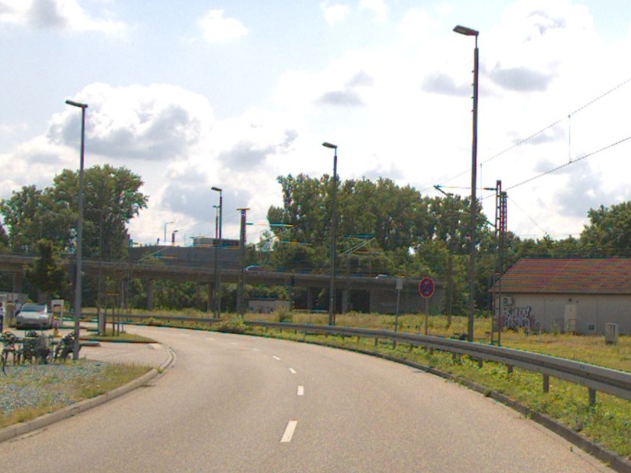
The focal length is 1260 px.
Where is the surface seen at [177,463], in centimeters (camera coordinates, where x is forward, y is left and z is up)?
(1326, 141, -224)

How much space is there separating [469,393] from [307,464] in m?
11.7

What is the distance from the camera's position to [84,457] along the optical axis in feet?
46.6

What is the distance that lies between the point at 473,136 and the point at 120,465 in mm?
28468

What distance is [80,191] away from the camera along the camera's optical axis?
128 feet

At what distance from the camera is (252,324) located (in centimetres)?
8062

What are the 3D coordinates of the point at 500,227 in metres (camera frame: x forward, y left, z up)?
(58.62, -8.57, 0.46)

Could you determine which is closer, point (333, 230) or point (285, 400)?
point (285, 400)

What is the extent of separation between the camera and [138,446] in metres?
15.2

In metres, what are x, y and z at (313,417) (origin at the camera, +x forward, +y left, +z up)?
(19.29, 0.04, -2.62)

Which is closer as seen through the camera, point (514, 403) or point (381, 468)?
point (381, 468)

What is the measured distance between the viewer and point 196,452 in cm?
1449

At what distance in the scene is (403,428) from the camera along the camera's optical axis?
1702 cm

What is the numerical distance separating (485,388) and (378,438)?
336 inches

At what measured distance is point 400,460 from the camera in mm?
13329

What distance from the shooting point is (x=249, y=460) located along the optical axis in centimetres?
1359

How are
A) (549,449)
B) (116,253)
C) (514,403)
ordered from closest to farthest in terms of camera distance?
(549,449), (514,403), (116,253)

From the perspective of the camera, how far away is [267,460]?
13.5 m

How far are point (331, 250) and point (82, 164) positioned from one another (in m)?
31.7

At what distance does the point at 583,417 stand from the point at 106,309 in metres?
49.3

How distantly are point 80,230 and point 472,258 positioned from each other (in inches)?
471

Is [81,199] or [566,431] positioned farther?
[81,199]

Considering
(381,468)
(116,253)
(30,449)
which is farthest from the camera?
(116,253)
